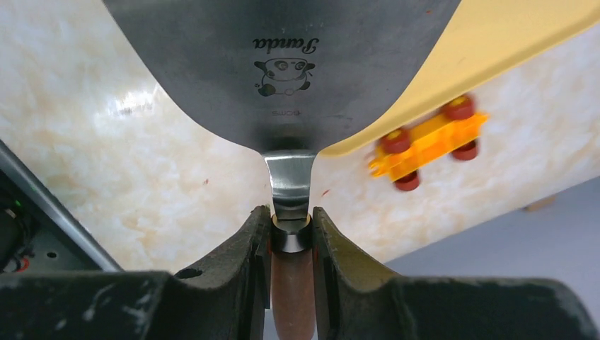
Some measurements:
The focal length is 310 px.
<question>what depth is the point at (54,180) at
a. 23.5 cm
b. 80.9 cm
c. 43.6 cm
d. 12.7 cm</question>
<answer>a</answer>
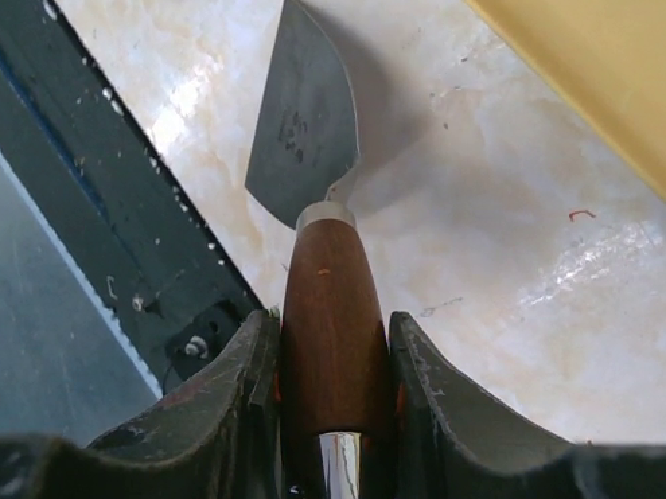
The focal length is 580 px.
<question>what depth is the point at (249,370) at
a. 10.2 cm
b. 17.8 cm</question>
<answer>a</answer>
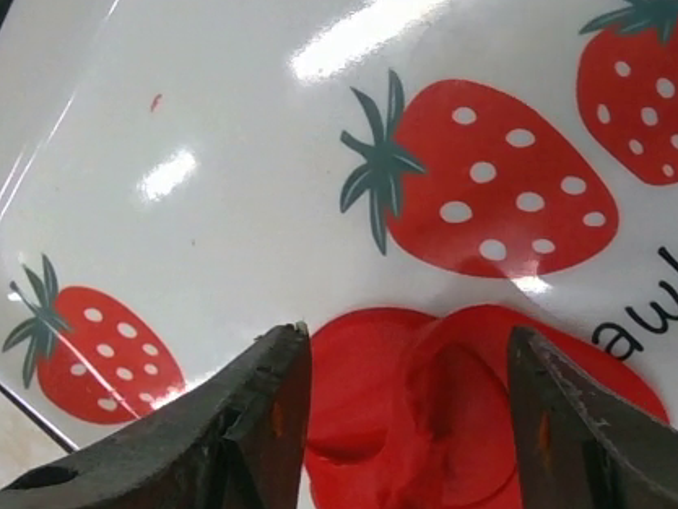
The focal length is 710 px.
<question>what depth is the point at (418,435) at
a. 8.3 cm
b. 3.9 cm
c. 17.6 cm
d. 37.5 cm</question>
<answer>c</answer>
